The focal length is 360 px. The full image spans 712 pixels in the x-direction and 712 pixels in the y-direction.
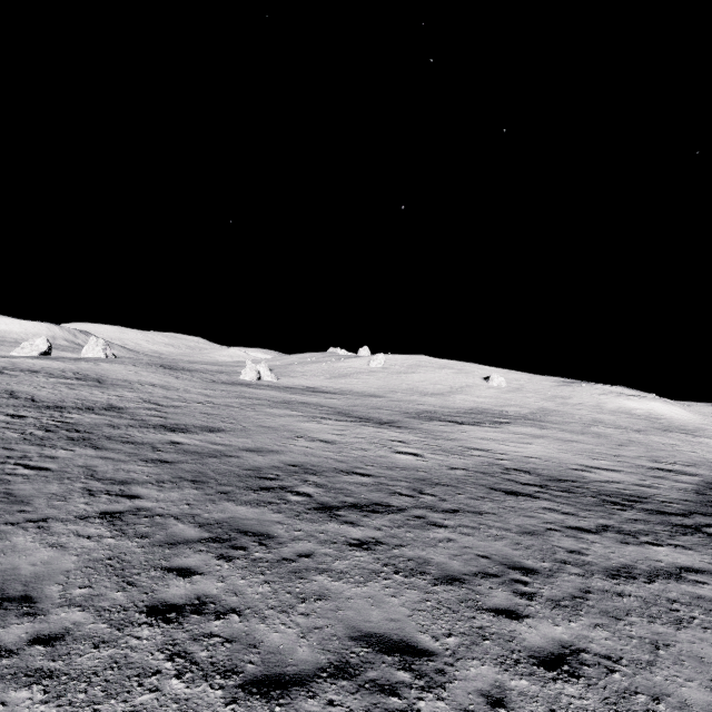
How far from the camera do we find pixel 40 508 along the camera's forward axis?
26.8 feet

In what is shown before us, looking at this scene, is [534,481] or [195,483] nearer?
[195,483]

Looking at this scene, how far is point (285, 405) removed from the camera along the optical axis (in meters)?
33.0

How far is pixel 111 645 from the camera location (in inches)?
183

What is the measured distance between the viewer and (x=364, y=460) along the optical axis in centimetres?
1650

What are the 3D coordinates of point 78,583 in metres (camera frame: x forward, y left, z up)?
(5.78, 4.50, -3.69)

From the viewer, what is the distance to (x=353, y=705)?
4.18 m

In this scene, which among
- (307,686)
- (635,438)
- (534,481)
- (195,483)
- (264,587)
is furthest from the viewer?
(635,438)

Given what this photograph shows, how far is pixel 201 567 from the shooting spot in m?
6.59

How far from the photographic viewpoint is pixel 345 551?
782 centimetres

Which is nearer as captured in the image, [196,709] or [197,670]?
[196,709]

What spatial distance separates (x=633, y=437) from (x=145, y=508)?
4404cm

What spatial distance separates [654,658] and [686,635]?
1288 millimetres

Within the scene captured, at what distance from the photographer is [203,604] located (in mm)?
5613

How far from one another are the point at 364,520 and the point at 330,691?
532 centimetres

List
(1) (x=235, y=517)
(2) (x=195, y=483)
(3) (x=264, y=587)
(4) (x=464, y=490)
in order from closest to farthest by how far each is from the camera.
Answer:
(3) (x=264, y=587)
(1) (x=235, y=517)
(2) (x=195, y=483)
(4) (x=464, y=490)

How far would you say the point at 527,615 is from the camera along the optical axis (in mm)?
6266

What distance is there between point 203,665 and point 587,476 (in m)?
19.7

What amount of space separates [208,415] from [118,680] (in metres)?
20.8

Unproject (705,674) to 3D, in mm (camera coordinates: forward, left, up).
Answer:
(5332, -5240, -4774)

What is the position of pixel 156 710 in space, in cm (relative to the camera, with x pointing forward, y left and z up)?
(387, 217, -385)

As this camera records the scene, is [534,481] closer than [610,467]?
Yes

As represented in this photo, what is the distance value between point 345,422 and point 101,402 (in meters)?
16.7
